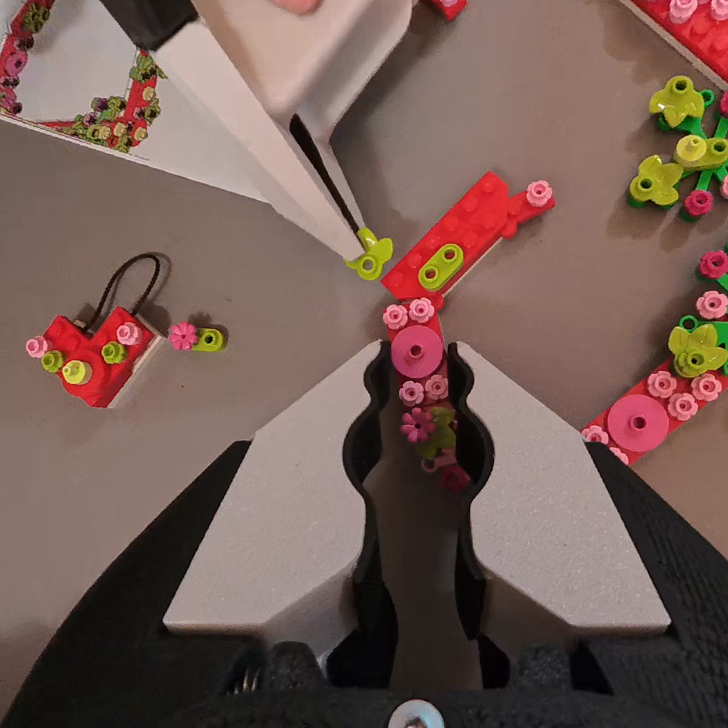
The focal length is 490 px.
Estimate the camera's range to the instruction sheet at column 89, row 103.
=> It's about 21.0 centimeters away.
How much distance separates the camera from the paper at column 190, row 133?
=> 19.5 centimeters, roughly.
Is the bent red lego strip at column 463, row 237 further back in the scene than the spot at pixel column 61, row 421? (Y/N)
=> N
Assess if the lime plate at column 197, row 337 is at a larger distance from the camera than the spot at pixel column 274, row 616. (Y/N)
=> Y
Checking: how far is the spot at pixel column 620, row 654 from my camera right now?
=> Looks like 5.5 centimeters.
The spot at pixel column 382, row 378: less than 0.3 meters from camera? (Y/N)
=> Y
